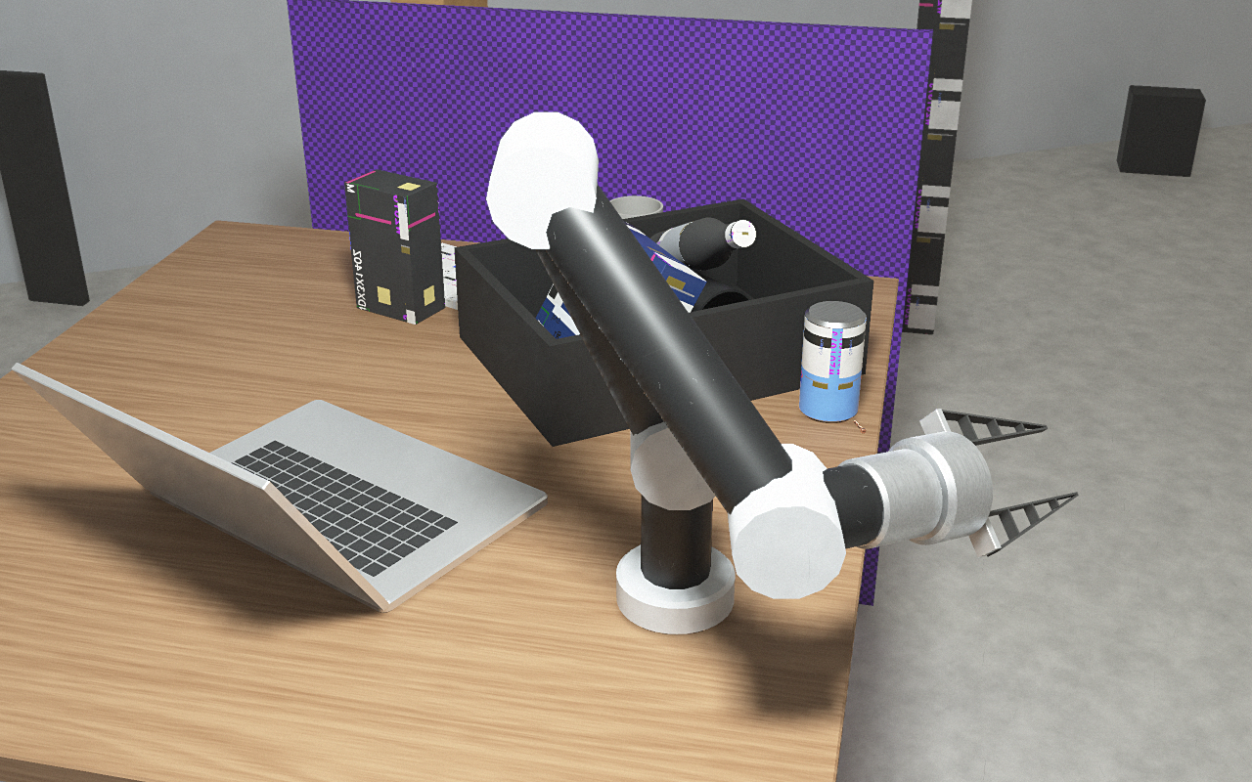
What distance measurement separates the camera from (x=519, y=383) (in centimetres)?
153.7

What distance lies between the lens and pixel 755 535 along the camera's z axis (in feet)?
3.17

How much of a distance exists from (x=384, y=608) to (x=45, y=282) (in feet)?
9.46

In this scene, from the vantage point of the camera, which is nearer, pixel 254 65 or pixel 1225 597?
pixel 1225 597

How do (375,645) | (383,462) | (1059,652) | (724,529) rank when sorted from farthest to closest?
(1059,652)
(383,462)
(724,529)
(375,645)

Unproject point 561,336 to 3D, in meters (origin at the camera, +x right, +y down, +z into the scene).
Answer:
(-0.075, -0.063, 1.610)

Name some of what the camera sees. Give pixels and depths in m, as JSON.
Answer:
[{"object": "box", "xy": [395, 245], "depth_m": 1.712}, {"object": "laptop", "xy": [332, 478], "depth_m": 1.399}]

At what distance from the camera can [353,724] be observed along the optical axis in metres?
1.09

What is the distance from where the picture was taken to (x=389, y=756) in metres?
1.06

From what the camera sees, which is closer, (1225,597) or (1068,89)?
(1225,597)

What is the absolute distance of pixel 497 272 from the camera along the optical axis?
5.536 ft

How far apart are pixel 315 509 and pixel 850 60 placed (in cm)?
116.9

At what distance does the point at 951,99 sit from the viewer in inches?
129.17

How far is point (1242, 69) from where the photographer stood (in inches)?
200.13

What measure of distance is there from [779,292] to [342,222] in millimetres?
978

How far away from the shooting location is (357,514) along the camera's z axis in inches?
52.66

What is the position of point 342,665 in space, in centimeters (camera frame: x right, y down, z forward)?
(-23.7, 23.0, 115.7)

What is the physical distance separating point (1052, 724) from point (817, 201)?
938 mm
